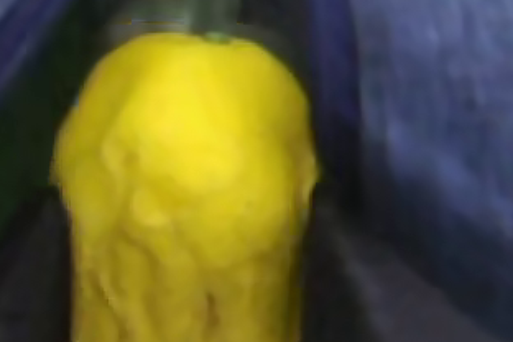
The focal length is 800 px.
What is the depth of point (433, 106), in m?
0.10
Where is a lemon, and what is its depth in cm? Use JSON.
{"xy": [184, 252], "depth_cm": 9.2}
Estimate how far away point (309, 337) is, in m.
0.11
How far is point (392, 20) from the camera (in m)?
0.10
